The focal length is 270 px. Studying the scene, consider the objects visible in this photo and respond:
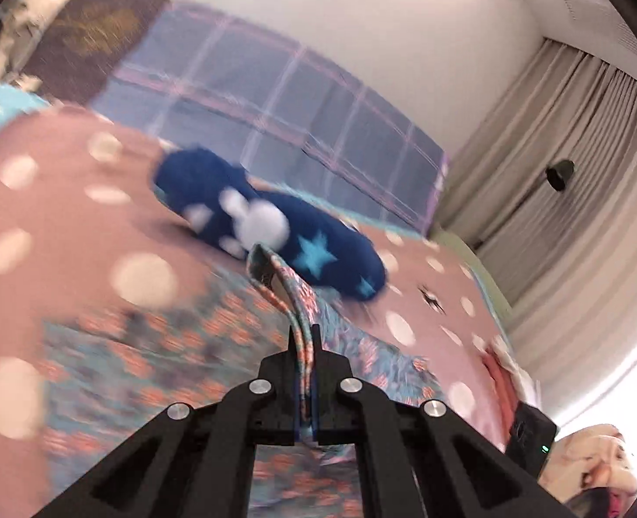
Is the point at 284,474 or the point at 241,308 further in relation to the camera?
the point at 241,308

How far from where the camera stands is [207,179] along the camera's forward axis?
290 millimetres

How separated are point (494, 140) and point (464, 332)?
1.314 meters

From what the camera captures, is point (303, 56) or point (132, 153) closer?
point (132, 153)

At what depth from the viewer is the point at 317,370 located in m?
0.087

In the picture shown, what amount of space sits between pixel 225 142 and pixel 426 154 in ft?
3.130

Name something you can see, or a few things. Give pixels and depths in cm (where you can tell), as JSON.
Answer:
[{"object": "star pillow", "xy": [309, 247], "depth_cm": 34.4}, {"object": "dotted bed", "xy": [69, 225]}, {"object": "floral garment", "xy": [296, 304]}]

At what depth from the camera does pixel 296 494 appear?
165mm

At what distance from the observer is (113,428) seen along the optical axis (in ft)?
0.400

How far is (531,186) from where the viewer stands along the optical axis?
1068mm

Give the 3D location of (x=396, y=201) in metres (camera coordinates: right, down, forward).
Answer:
(0.348, -0.256, 1.151)

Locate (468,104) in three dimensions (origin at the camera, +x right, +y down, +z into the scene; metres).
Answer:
(0.910, -0.928, 1.233)

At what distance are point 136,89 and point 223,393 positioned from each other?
87.2 cm

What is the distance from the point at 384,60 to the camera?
970mm

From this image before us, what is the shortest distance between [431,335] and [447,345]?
45 mm

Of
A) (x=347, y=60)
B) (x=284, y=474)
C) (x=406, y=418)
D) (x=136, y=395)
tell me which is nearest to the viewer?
(x=406, y=418)

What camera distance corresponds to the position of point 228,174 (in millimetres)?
305

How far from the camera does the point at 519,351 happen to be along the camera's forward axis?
999 millimetres
